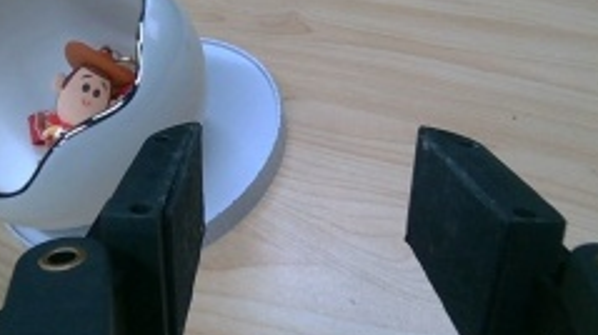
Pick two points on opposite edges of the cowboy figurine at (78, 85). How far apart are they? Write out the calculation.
True size ≈ 6.4 cm
Opposite edges: (30, 134), (111, 53)
Size in pixels = sqrt((111 - 30)^2 + (134 - 53)^2) = 115 px
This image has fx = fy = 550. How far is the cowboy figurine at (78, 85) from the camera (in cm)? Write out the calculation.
Distance = focal length * true size / size in pixels = 550 * 6.4 / 115 = 30.6 cm
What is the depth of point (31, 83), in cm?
30.2
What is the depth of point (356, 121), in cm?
30.2
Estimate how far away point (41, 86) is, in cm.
30.4
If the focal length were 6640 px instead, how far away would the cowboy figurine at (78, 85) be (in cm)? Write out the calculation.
Distance = focal length * true size / size in pixels = 6640 * 6.4 / 115 = 369.5 cm
